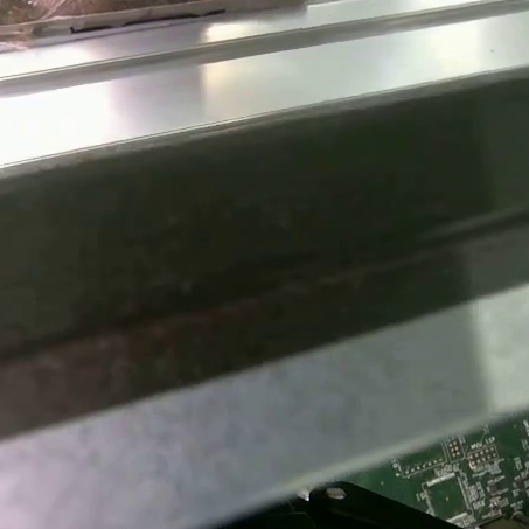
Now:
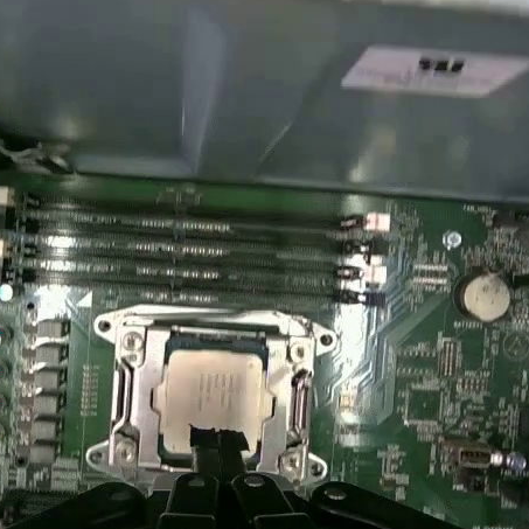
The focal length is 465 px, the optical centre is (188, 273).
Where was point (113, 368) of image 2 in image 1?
out of view
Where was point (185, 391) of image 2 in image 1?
out of view
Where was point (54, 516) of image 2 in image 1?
on the gripper
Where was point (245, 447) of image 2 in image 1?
out of view
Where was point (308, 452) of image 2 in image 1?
out of view
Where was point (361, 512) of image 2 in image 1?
on the gripper
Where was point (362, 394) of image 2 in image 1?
hidden
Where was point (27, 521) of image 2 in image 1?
on the gripper
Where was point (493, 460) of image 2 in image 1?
out of view
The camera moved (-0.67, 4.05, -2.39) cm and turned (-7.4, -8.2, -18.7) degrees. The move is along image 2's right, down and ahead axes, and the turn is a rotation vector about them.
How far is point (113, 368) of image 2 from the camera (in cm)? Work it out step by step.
Match in image 1: out of view, so can't triangulate
Estimated depth ≈ 19.9 cm
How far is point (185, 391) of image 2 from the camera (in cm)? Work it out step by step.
Match in image 1: out of view, so can't triangulate
Estimated depth ≈ 19.2 cm
